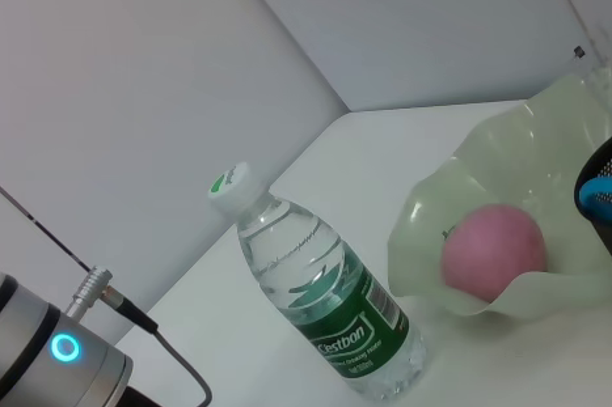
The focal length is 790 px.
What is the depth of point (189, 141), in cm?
92.8
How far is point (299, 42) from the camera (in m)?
0.945
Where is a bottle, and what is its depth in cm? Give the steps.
Pixel: (309, 272)
Edges: (219, 178), (413, 382)
Span in pixels = √((413 − 219)² + (382 − 178)²) = 282 px
Actual span ≈ 17.9 cm
Distance = focal length × actual span ÷ span in pixels = 790 × 17.9 ÷ 282 = 50.1 cm
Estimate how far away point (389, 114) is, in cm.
89.4
